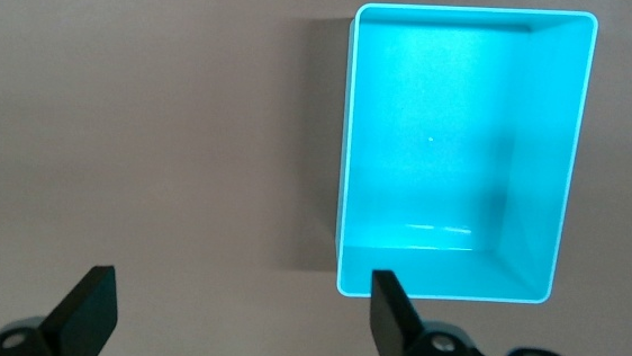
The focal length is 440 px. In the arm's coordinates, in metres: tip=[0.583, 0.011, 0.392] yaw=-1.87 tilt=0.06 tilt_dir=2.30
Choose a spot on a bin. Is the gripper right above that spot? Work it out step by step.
Bin: pixel (346, 141)
Where the gripper would land: (273, 115)
Error right in the image ≈ 0.081 m
Error up in the image ≈ -0.015 m
Image right, in the arm's axes = (cos(yaw), sin(yaw)) = (cos(-1.87), sin(-1.87)) = (-0.295, -0.956)
Image up, in the arm's axes = (-sin(yaw), cos(yaw)) = (0.956, -0.295)
Move = error right × image right + error up × image up = 0.081 × (-0.295, -0.956) + (-0.015) × (0.956, -0.295) = (-0.038, -0.073) m
New position = tip + move = (0.583, 0.011) + (-0.038, -0.073) = (0.545, -0.062) m
Distance to move = √((-0.038)² + (-0.073)²) = 0.082 m
Lined up (within 0.02 m)? 0.082 ≥ 0.02, so no
